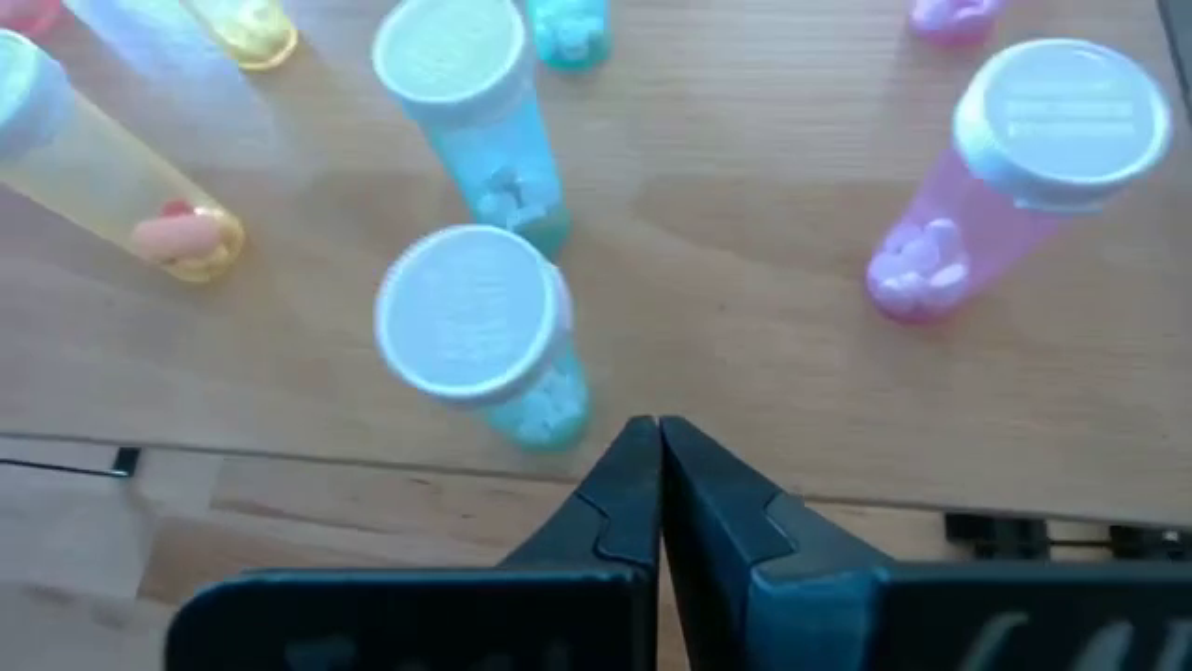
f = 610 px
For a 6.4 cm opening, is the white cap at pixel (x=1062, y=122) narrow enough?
yes

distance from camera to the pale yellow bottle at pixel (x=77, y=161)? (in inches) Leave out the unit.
4.7

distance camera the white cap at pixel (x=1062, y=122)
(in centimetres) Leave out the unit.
8.8

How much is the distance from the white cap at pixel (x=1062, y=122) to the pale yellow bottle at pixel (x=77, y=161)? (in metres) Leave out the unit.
0.177

